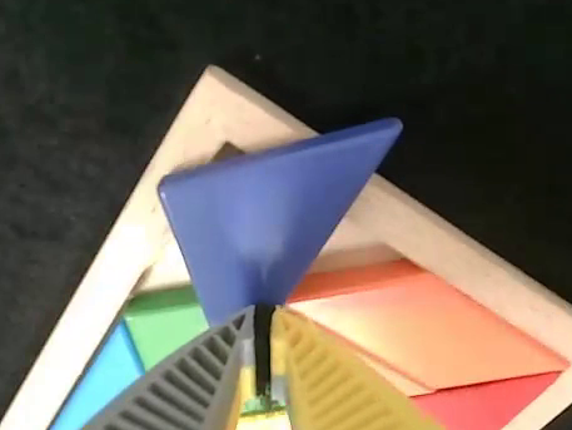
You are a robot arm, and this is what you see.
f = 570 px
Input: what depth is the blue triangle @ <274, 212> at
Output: Roughly 4.4 inches
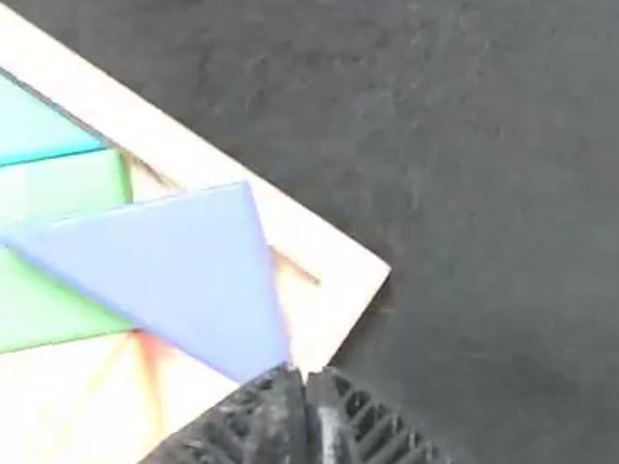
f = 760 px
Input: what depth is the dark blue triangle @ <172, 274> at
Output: Roughly 6.2 inches
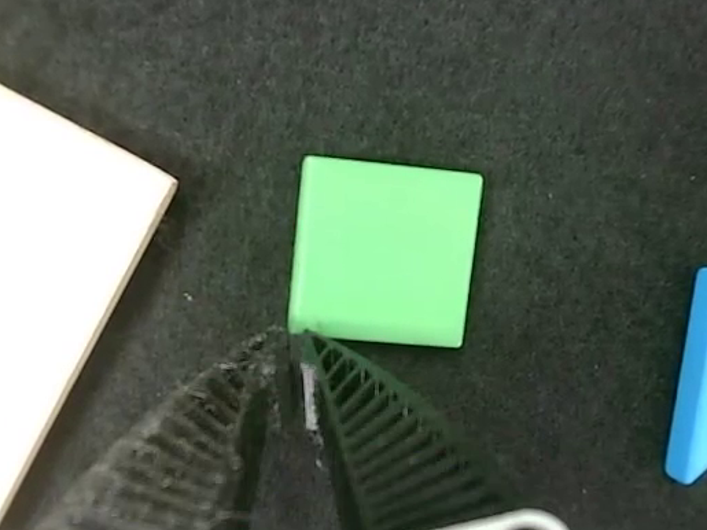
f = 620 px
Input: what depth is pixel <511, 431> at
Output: Roughly 5.6 inches
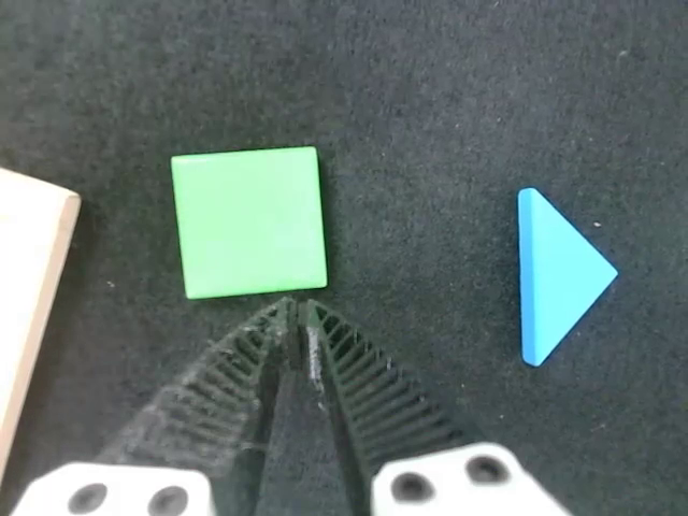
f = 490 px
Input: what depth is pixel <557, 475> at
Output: Roughly 5.7 inches
